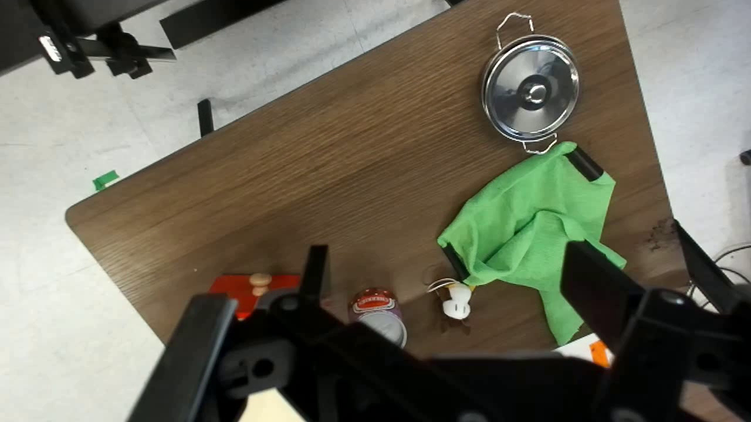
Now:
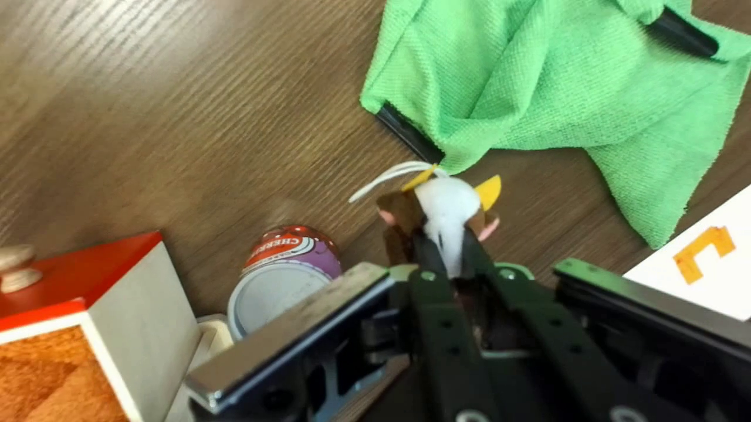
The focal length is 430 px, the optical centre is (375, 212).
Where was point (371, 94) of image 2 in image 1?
[443, 238]
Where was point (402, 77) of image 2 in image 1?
[461, 235]
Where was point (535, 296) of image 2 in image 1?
on the gripper
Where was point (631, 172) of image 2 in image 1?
[556, 305]
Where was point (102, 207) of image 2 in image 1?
[289, 256]
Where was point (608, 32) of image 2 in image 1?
[558, 243]
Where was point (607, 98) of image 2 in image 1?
[551, 272]
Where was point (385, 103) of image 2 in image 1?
[448, 243]
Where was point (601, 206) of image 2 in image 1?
[538, 317]
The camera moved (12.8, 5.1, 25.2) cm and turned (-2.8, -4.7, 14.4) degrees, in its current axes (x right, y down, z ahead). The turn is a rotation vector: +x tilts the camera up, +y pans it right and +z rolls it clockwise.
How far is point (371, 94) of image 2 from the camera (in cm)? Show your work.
In image 1: (443, 238)
Lens distortion: small
Corrected for the turn = (443, 238) rotated by (2.8, 4.7, -14.4) degrees = (481, 195)
Disparity in x = 481 - 371 = 110 px
Pixels from centre = 481 - 375 = 106 px
Depth = (focal length * move right - pixels from centre * move ahead) / disparity = (430 * 12.8 - 106 * 25.2) / 110 = (5504 - 2671.2) / 110 = 2832.8 / 110 = 25.8 cm
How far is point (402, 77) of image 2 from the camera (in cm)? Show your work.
In image 1: (461, 235)
Lens distortion: small
Corrected for the turn = (461, 235) rotated by (2.8, 4.7, -14.4) degrees = (498, 187)
Disparity in y = 187 - 77 = 110 px
Pixels from centre = 187 - 212 = -25 px
Depth = (focal length * move down - pixels from centre * move ahead) / disparity = (430 * 5.1 - (-25) * 25.2) / 110 = (2193 - (-630)) / 110 = 2823 / 110 = 25.7 cm
